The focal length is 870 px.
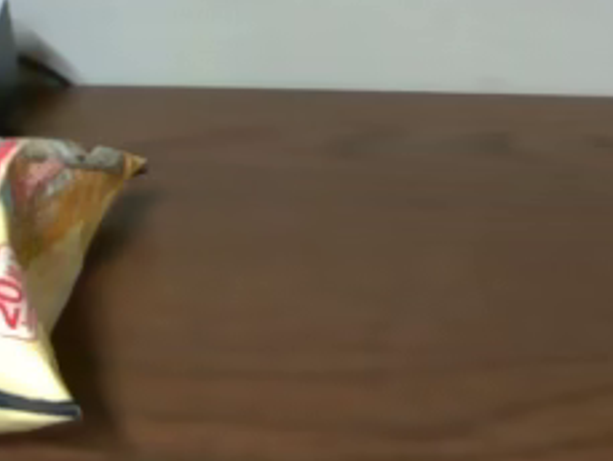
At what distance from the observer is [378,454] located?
32.3 cm

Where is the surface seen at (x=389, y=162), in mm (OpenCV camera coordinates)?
(50, -41, 522)

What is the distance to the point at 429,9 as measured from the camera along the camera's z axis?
1.926ft

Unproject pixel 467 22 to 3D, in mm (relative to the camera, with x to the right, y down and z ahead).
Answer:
(110, -142, 590)

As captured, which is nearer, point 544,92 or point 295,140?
point 295,140

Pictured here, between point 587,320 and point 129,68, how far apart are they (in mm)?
374

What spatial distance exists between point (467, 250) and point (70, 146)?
20.1 centimetres

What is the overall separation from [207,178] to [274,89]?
5.23 inches

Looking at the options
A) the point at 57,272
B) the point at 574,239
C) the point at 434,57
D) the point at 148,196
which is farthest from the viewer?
the point at 434,57

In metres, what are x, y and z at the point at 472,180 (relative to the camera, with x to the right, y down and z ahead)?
(0.097, -0.029, 0.503)

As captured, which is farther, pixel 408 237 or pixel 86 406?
pixel 408 237

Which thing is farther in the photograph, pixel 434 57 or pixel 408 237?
pixel 434 57

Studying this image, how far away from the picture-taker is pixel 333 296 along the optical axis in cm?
40.7

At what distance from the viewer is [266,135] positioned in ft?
1.821

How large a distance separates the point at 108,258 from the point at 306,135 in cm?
17.3

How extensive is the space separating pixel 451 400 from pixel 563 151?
24.5 cm

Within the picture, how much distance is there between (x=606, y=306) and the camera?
400 mm

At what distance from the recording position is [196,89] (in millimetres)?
614

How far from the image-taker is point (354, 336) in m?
0.382

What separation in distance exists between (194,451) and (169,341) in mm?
66

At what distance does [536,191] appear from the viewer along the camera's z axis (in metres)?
0.493

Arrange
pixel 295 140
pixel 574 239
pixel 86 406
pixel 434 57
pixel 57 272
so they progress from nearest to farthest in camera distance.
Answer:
1. pixel 86 406
2. pixel 57 272
3. pixel 574 239
4. pixel 295 140
5. pixel 434 57

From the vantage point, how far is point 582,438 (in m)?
0.328
